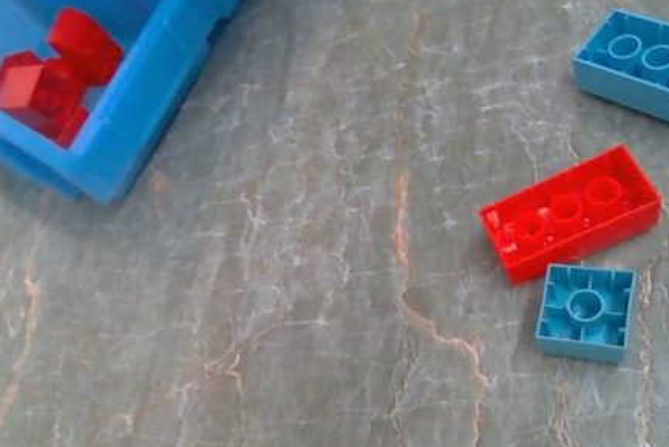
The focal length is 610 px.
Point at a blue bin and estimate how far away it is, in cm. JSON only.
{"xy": [121, 152], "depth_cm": 36.9}
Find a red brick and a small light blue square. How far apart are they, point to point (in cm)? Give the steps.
Red brick: at (570, 211), depth ~ 25.5 cm
Small light blue square: at (586, 311), depth ~ 23.9 cm
Offset in the image plane ~ 4.2 cm
Depth offset = 25.5 - 23.9 = 1.6 cm
Distance = sqrt(offset in the image plane**2 + depth offset**2) = sqrt(4.2**2 + 1.6**2) = 4.5 cm
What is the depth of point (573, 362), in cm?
24.6
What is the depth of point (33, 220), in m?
0.437
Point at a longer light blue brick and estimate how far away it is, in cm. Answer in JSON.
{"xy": [666, 70], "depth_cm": 25.6}
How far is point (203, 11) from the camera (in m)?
0.389
